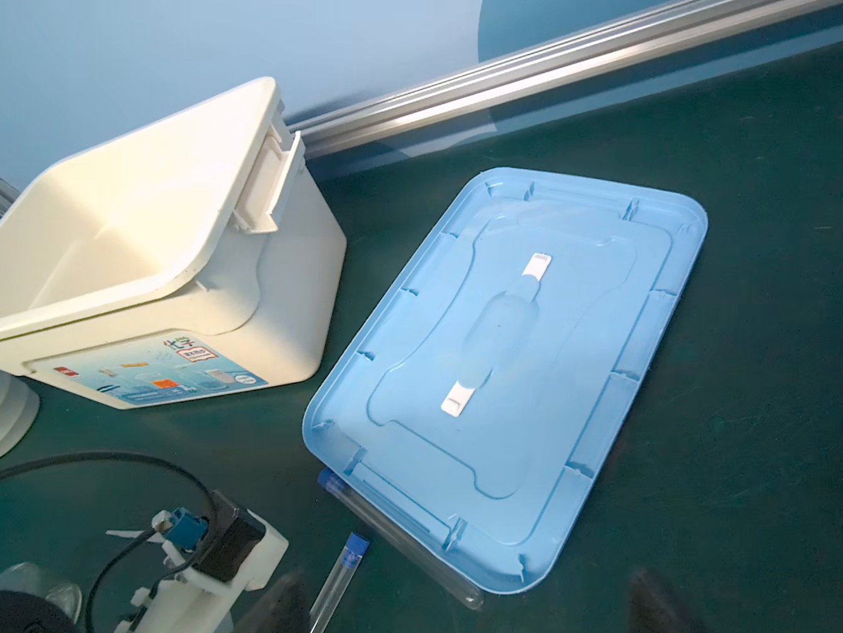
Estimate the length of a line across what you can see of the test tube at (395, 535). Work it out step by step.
Real size: about 16.0 cm
Endpoints: (319, 474), (482, 605)
Apparent size = sqrt((482 - 319)^2 + (605 - 474)^2) = 209 px
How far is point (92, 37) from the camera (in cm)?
48.2
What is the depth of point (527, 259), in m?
0.402
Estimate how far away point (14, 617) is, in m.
0.157
